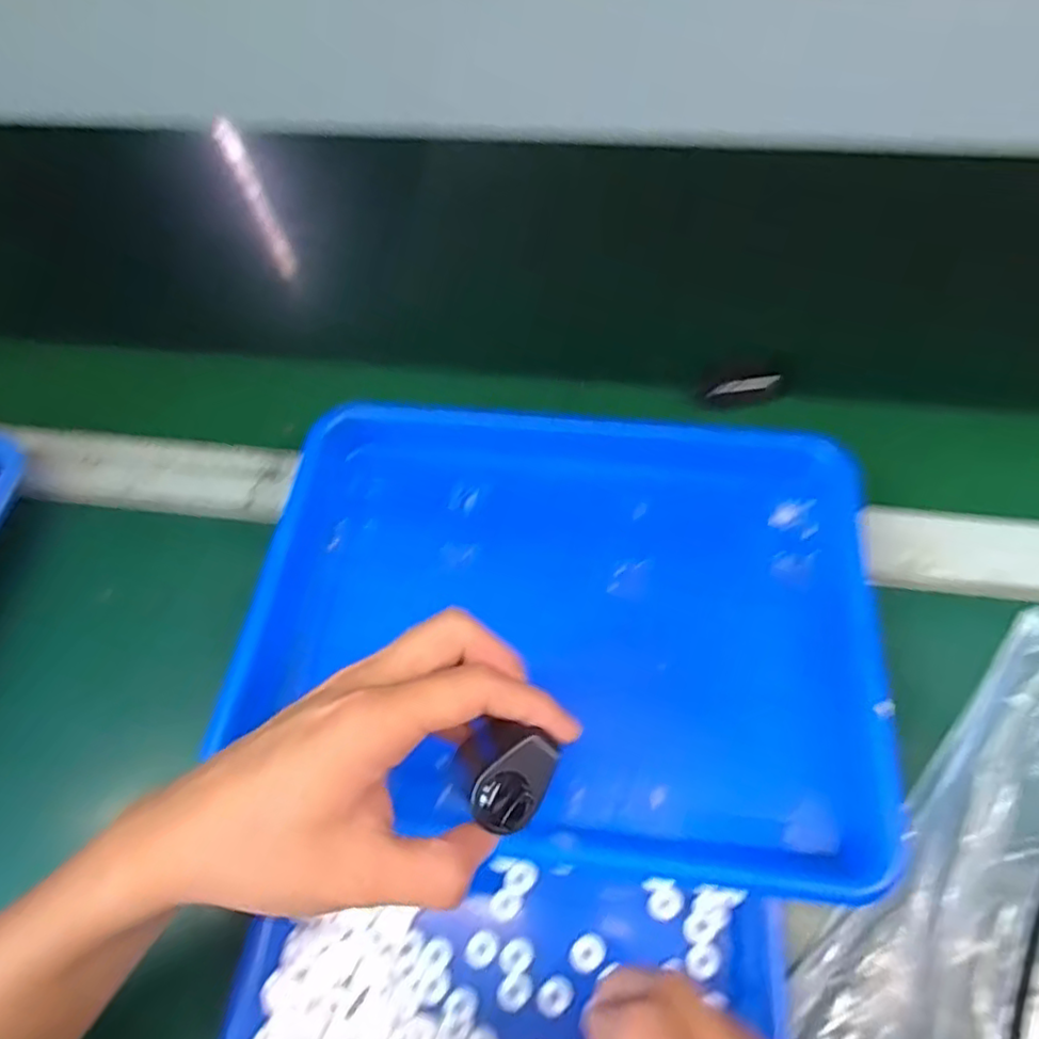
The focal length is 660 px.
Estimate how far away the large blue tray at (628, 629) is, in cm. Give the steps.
Endpoints: (208, 721), (903, 832)
Real size ≈ 40.2 cm
Size in the image = sqrt((903 - 208)^2 + (832 - 721)^2) = 704 px
Distance = focal length * real size / size in the image = 660 * 40.2 / 704 = 37.7 cm
